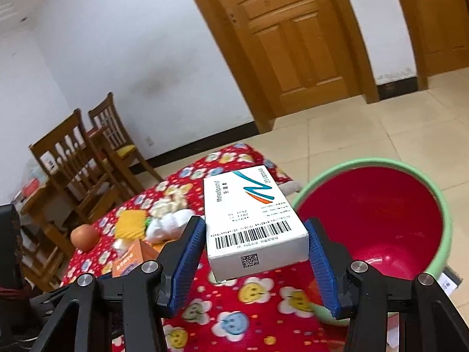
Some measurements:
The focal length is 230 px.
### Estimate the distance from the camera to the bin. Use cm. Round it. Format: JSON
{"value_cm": 38}

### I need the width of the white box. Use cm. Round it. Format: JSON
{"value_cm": 5}

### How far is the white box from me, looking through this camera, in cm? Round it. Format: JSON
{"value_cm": 12}

